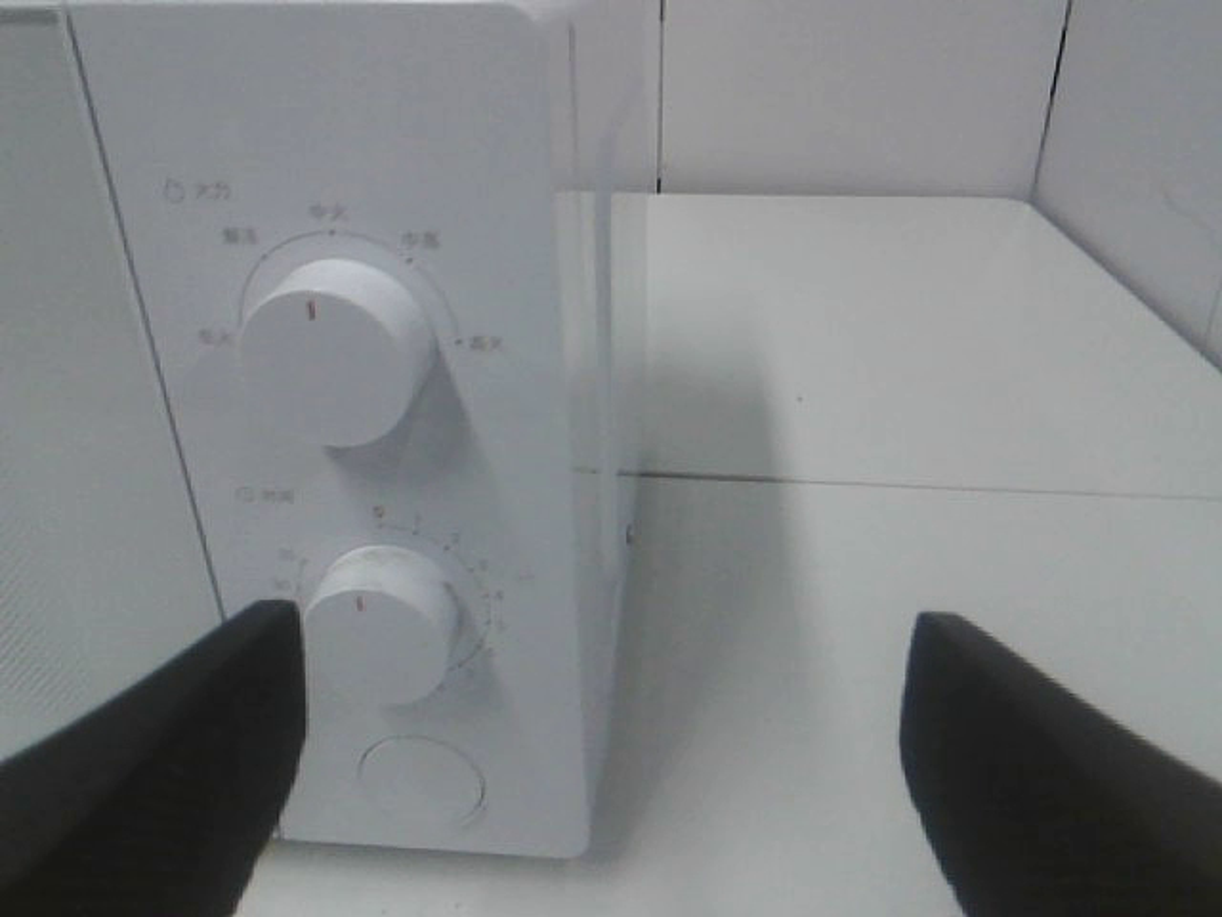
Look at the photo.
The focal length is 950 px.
Measured across, the round button at (337, 348) comes to 40 mm.
